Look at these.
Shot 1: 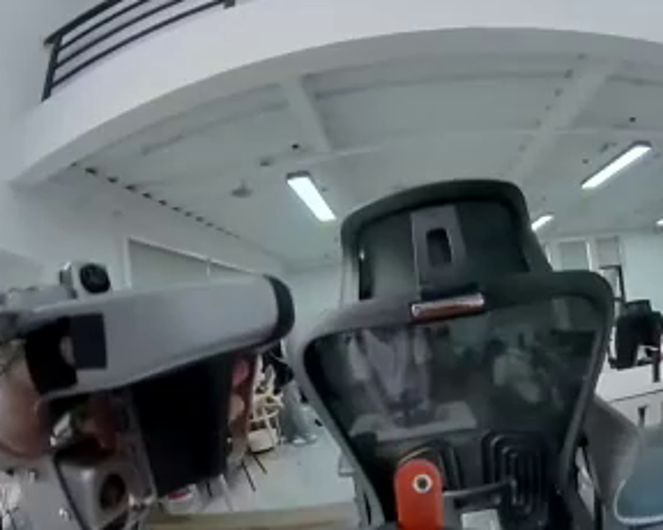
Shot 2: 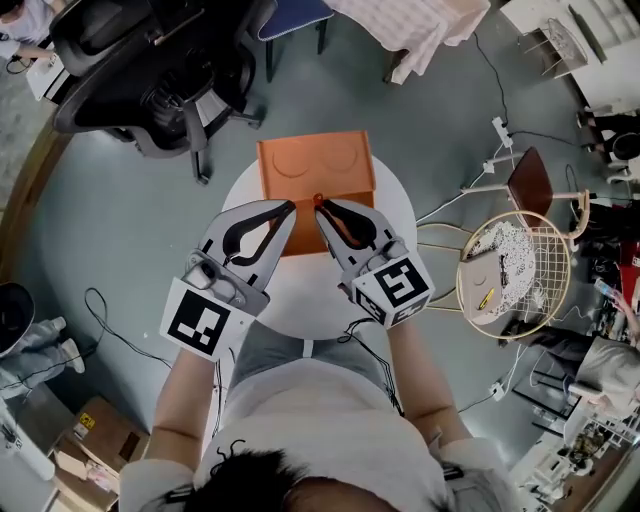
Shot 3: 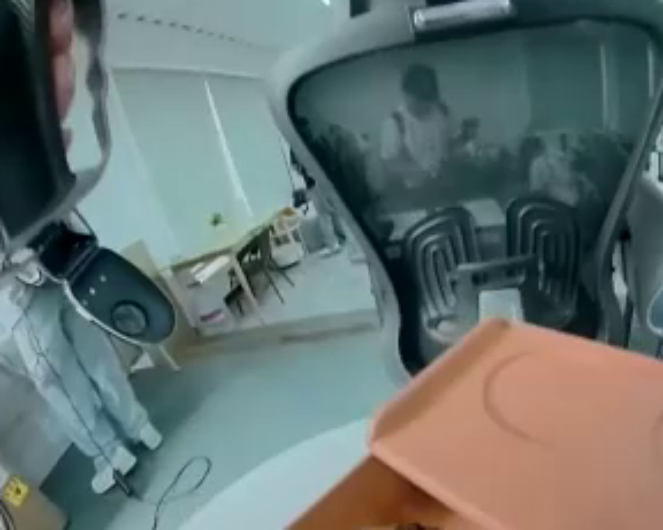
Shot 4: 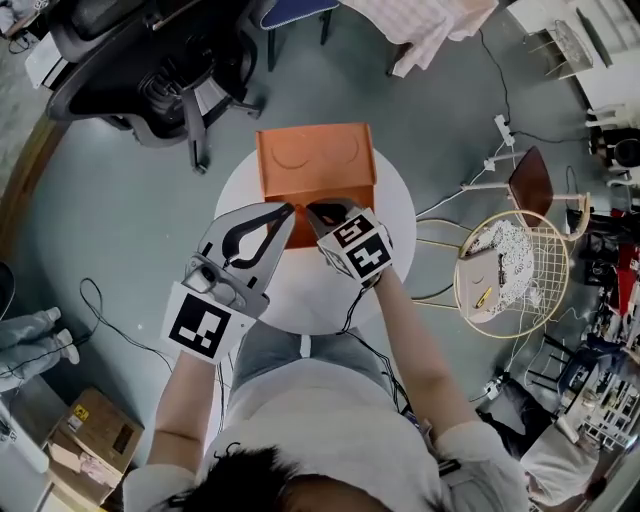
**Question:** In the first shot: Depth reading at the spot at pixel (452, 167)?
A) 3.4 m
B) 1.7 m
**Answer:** A

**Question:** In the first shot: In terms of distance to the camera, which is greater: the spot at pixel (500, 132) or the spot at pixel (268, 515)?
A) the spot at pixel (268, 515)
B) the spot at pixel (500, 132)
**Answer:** B

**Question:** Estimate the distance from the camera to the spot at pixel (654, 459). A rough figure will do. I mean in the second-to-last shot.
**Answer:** 0.1 m.

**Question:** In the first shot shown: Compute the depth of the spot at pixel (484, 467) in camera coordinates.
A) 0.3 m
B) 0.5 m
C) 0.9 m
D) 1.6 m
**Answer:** B

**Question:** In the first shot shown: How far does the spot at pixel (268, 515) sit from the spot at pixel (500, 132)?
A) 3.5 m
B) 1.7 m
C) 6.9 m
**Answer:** A

